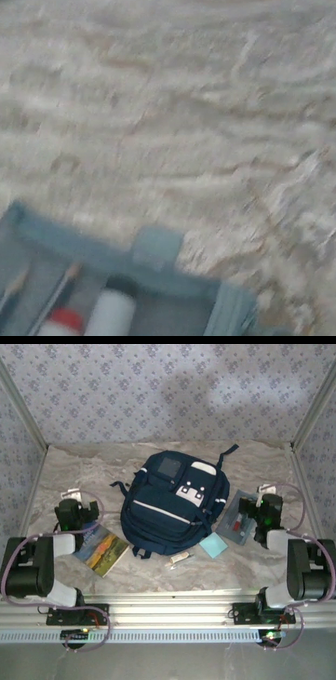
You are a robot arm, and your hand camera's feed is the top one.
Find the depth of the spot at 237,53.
I'd estimate 0.296m.

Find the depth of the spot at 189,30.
I'd estimate 0.308m.

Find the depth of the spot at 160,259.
I'd estimate 0.189m.

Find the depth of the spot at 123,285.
I'd estimate 0.175m.

